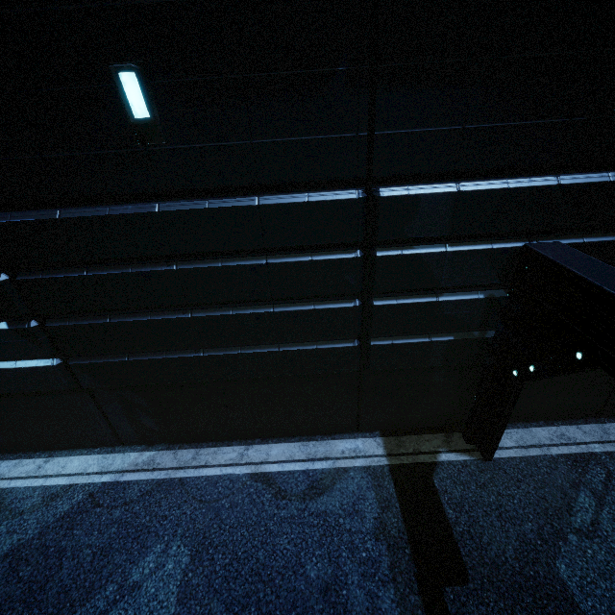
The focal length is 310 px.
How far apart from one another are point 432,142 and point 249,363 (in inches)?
195

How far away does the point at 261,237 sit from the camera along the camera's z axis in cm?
487

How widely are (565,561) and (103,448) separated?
1014 cm

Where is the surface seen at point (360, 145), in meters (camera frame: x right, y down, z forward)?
(0.77, -2.32, 4.41)

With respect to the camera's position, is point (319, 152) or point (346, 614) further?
point (346, 614)

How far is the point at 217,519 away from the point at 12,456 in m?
5.90

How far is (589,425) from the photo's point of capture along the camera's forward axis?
25.1 ft

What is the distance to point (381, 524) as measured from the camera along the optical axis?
6074 mm

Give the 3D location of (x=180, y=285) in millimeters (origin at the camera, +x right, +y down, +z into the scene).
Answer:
(-2184, -371, 5273)

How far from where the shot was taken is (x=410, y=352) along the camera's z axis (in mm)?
6195

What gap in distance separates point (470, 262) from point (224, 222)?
161 inches

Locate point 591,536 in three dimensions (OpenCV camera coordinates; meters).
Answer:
(5.26, 4.25, 5.70)

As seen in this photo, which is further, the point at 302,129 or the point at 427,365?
the point at 427,365

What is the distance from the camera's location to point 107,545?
605 cm

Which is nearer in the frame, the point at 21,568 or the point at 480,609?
the point at 480,609

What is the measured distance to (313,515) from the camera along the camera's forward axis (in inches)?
247

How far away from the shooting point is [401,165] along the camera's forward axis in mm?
4570

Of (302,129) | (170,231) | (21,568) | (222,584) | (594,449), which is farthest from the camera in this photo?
(594,449)

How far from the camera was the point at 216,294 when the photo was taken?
212 inches

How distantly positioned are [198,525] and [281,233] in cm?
604

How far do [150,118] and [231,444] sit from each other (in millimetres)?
7024

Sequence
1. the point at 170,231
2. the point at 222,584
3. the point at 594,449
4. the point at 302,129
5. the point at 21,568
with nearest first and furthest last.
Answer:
the point at 302,129 < the point at 170,231 < the point at 222,584 < the point at 21,568 < the point at 594,449

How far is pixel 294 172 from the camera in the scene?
4578 millimetres
